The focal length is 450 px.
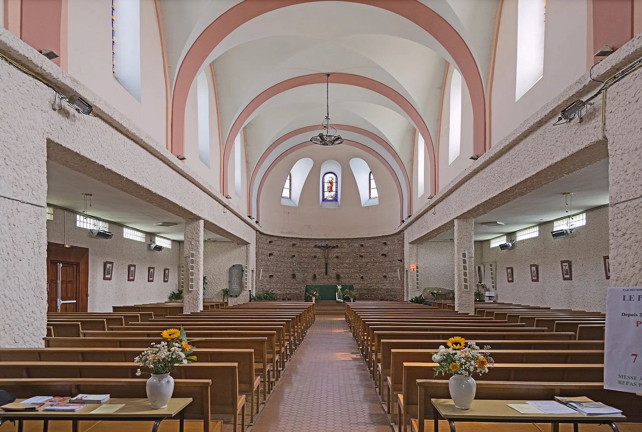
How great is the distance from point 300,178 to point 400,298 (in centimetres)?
861

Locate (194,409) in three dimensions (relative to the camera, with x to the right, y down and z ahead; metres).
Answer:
(-0.97, 1.48, 3.42)

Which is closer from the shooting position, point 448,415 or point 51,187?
point 448,415

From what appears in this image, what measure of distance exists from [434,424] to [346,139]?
782 inches

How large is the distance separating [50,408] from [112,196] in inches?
337

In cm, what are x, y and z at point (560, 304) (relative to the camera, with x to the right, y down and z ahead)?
(771, 286, 1438)

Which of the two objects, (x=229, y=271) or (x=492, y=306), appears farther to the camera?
(x=229, y=271)

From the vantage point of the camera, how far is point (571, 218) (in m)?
13.7

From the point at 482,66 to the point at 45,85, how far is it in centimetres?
827

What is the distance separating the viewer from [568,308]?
1391cm

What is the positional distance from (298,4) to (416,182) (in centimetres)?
979

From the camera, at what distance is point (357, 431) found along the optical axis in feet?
15.6

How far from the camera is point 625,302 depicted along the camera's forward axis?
348 centimetres

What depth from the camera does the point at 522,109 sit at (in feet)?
26.2

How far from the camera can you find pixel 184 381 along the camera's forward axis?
3.43 meters

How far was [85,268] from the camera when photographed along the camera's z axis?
13688 mm

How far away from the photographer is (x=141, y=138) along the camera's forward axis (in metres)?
7.61

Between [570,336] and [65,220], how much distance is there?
1255cm

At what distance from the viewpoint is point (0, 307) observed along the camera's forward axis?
429cm

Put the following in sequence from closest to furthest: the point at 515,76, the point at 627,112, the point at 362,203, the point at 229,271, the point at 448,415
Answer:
the point at 448,415 < the point at 627,112 < the point at 515,76 < the point at 229,271 < the point at 362,203

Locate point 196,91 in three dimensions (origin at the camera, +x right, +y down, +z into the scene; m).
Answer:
(-3.33, -3.33, 11.94)

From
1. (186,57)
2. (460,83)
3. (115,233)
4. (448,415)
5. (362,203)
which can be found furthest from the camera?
(362,203)

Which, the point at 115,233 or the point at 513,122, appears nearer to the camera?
the point at 513,122
